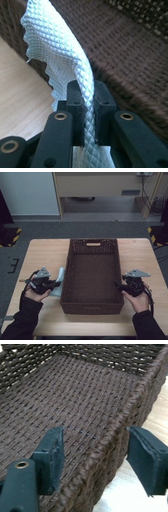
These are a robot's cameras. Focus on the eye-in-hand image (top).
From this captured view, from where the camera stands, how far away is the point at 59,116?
73 millimetres

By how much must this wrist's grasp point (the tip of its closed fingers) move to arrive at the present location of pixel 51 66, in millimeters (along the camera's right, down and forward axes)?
(-31, -25, 36)

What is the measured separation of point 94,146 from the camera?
0.280 feet

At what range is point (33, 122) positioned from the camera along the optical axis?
197 millimetres

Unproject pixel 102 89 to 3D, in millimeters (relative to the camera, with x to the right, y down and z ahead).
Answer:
(11, 3, 94)

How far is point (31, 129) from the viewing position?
192 millimetres

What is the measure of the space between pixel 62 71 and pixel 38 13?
0.054 m

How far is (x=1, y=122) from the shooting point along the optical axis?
189 mm

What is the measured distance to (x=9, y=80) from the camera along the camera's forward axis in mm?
225

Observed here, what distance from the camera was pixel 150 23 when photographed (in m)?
0.329

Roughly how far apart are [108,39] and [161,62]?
103 mm

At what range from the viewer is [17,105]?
205mm

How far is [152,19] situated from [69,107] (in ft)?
1.055

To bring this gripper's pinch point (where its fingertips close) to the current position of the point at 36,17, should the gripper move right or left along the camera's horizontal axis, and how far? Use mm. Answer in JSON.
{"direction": "left", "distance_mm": 29}

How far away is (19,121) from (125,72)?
0.582 feet

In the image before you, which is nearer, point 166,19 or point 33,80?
point 33,80

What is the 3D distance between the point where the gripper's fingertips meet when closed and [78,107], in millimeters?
37

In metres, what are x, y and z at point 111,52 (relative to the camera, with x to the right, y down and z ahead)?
(0.048, -0.055, 0.276)

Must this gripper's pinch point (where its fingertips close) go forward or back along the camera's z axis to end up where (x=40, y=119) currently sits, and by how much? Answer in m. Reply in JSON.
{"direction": "forward", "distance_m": 0.087}

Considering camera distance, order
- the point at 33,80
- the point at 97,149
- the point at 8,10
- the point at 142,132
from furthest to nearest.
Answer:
the point at 33,80, the point at 8,10, the point at 97,149, the point at 142,132

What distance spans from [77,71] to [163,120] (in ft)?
0.253

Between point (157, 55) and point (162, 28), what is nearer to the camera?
point (157, 55)

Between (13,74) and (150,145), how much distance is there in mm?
224

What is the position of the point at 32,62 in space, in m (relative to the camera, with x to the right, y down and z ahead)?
(-0.080, -0.034, 0.228)

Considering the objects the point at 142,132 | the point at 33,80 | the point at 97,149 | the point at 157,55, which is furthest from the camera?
the point at 157,55

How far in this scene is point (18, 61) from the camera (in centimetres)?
24.6

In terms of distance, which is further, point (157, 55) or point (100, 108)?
point (157, 55)
